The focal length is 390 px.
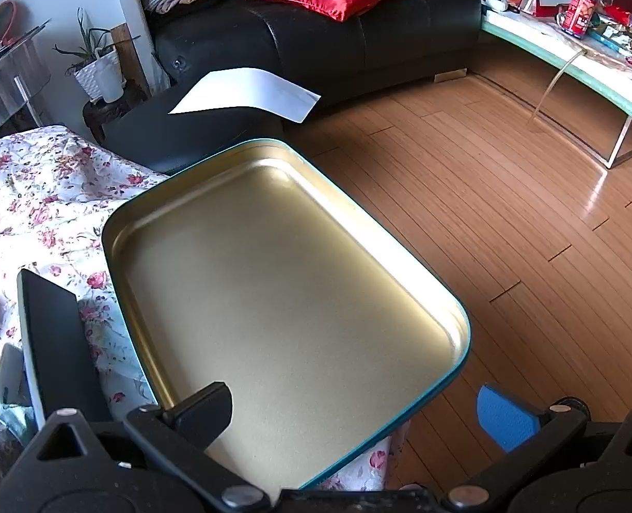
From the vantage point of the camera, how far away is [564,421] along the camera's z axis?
74mm

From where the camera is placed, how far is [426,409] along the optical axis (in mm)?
541

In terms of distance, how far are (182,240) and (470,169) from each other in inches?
29.37

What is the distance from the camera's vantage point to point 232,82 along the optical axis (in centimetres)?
69.0

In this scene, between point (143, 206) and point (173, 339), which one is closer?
point (173, 339)

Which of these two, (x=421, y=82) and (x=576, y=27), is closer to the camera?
(x=576, y=27)

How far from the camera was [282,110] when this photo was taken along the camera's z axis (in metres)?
0.632

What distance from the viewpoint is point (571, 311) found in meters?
0.602

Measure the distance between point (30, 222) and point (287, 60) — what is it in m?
0.674

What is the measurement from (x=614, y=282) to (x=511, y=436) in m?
0.769

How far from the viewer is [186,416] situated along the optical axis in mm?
99

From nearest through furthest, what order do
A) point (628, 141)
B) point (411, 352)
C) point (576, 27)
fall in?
point (411, 352)
point (576, 27)
point (628, 141)

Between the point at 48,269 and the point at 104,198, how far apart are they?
114 mm

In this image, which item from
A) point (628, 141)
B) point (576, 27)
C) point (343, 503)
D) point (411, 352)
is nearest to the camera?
point (343, 503)

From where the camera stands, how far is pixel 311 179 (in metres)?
0.338

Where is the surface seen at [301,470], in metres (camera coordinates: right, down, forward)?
(-0.011, 0.127, 0.205)

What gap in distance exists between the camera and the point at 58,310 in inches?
9.73

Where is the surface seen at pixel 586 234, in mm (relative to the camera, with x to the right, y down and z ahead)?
(597, -64, 706)

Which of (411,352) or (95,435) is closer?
(95,435)

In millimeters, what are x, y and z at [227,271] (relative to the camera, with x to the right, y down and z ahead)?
(-70, 11, 304)

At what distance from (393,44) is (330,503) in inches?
42.80

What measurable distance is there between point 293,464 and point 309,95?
27.14 inches

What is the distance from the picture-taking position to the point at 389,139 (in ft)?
3.133
